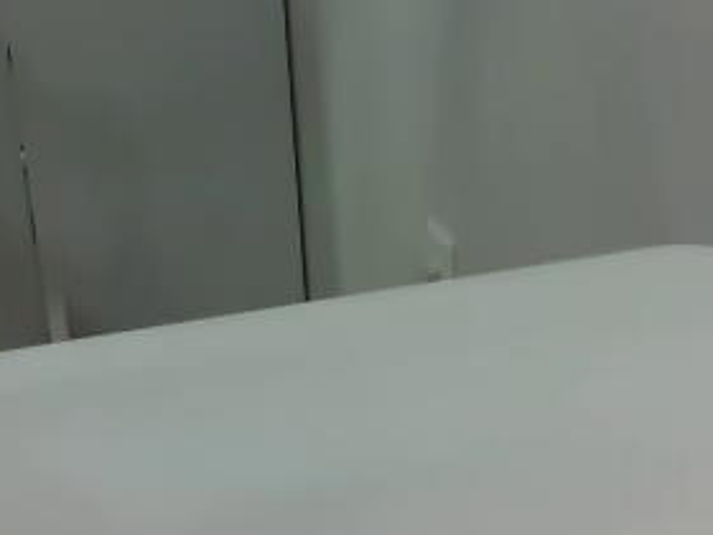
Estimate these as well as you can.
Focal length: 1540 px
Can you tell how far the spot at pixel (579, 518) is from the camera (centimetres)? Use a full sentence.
The range from the camera to the spot at pixel (579, 518) is 56 cm.
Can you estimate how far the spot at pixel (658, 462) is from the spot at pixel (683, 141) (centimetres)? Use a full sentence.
A string stretched from the spot at pixel (683, 141) to the spot at pixel (658, 462) would measure 35 cm.
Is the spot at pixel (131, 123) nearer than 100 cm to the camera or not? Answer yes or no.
no
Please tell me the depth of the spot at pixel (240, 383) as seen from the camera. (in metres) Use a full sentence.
The spot at pixel (240, 383) is at a depth of 0.67 m.
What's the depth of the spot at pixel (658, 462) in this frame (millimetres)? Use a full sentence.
From where the picture was taken, the spot at pixel (658, 462) is about 597 mm away.
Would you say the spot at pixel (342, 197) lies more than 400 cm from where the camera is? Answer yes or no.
no
